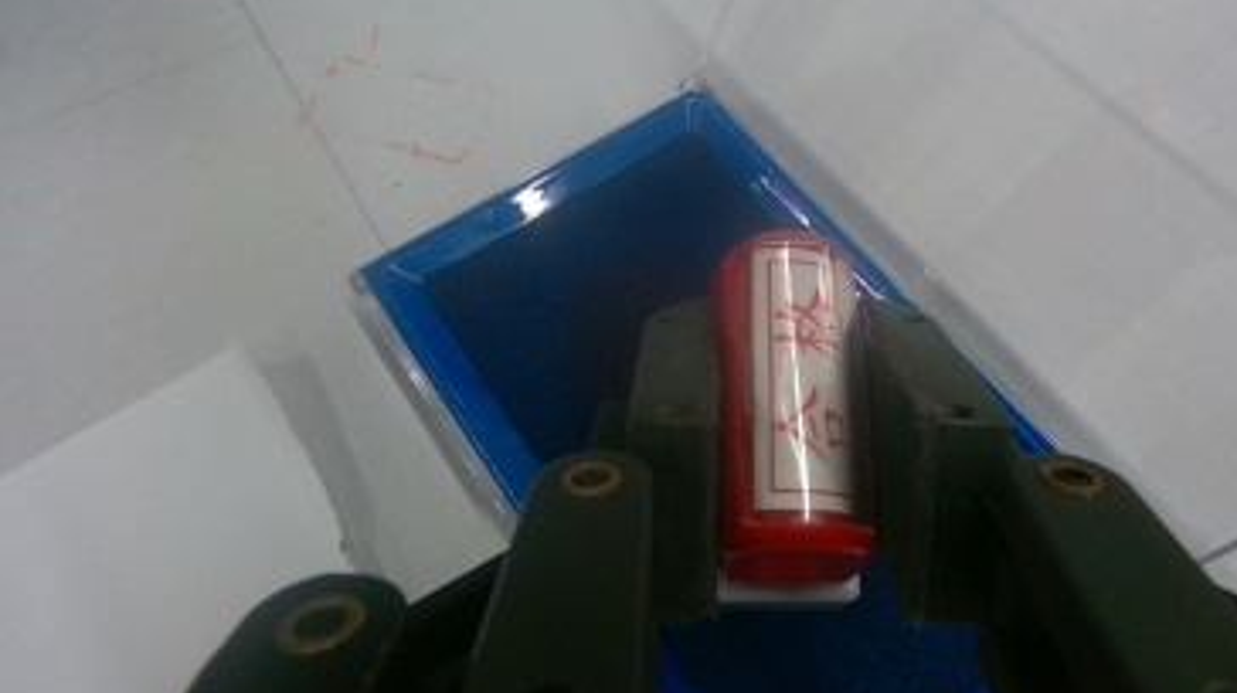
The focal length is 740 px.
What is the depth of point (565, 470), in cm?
7.3
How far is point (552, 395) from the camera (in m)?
0.132
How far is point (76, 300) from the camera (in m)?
0.152
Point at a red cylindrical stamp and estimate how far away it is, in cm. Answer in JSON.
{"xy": [796, 535], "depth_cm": 8.3}
